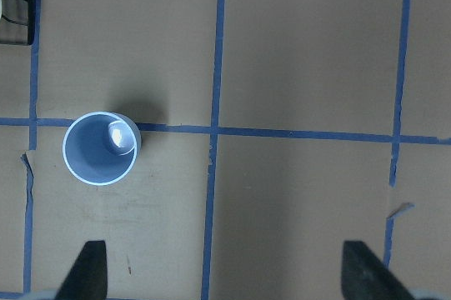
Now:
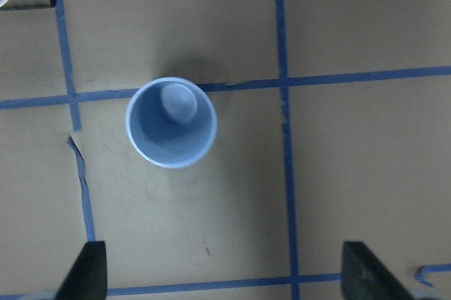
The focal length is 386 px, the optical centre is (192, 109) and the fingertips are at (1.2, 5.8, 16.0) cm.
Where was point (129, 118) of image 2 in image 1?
[67, 141]
